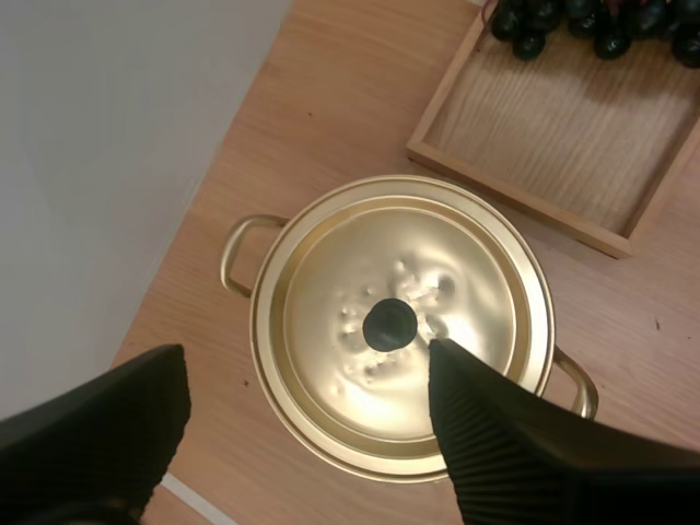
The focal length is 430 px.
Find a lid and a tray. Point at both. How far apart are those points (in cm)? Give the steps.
Lid: pixel (397, 261), depth ~ 24.3 cm
Tray: pixel (580, 139), depth ~ 28.4 cm
Difference across the image ~ 15.2 cm
Depth difference = 28.4 - 24.3 = 4.1 cm
Straight-line distance = sqrt(difference across the image**2 + depth difference**2) = sqrt(15.2**2 + 4.1**2) = 15.7 cm
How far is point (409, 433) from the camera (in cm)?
23.9
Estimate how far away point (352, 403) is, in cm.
24.5
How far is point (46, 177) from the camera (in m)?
0.233
